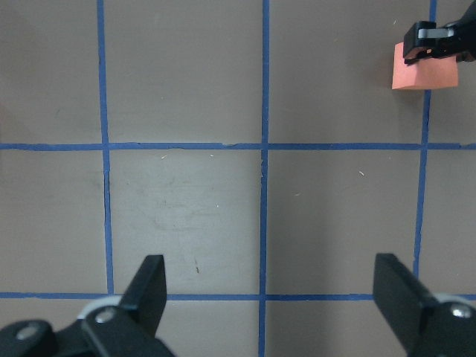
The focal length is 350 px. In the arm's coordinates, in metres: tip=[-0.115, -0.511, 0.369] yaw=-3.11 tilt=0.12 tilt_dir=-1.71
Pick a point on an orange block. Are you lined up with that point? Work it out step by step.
Orange block: at (432, 74)
Going straight down, the gripper lands at: (252, 181)
Offset right in the picture ≈ 0.231 m
Offset up in the picture ≈ 0.142 m
Picture right, in the arm's axes = (cos(yaw), sin(yaw)) = (cos(-3.11), sin(-3.11)) = (-1.000, -0.032)
Picture up, in the arm's axes = (-sin(yaw), cos(yaw)) = (0.032, -1.000)
Move = offset right × picture right + offset up × picture up = 0.231 × (-1.000, -0.032) + 0.142 × (0.032, -1.000) = (-0.226, -0.149) m
Target = tip + move = (-0.115, -0.511) + (-0.226, -0.149) = (-0.341, -0.660) m
Length of the move = √((-0.226)² + (-0.149)²) = 0.271 m
Lined up (within 0.02 m)? 0.271 ≥ 0.02, so no
